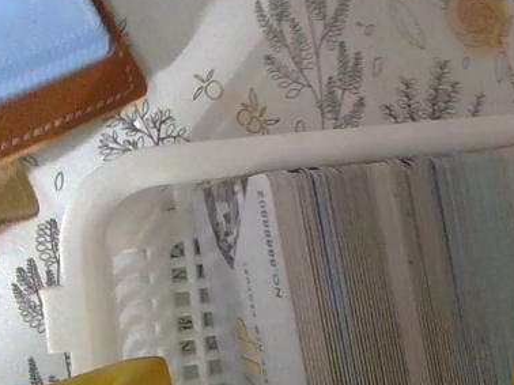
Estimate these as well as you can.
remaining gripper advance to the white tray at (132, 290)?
around 58 mm
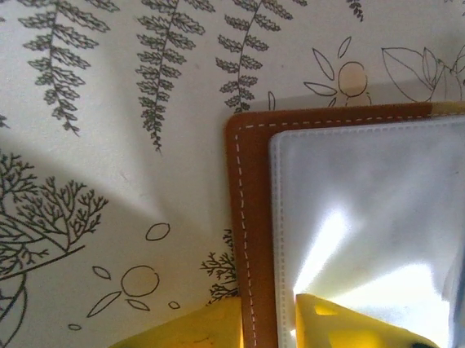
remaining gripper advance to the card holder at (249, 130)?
around 11 mm
